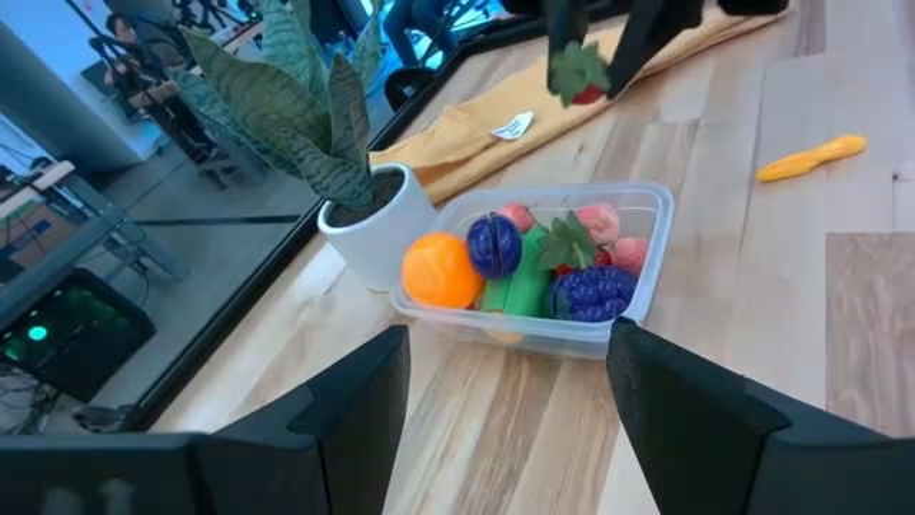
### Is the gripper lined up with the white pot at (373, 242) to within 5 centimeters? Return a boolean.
false

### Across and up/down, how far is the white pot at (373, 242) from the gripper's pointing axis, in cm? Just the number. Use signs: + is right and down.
(-8.3, 5.8)

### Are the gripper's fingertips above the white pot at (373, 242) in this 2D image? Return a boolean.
false

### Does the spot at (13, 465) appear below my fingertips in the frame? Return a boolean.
true

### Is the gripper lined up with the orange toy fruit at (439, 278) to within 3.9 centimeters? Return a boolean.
false

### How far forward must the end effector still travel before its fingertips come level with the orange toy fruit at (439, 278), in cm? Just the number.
17.7

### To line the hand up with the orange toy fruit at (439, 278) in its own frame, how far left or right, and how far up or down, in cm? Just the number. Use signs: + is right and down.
(-2.5, 5.4)

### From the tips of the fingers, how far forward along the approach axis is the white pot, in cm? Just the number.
26.5

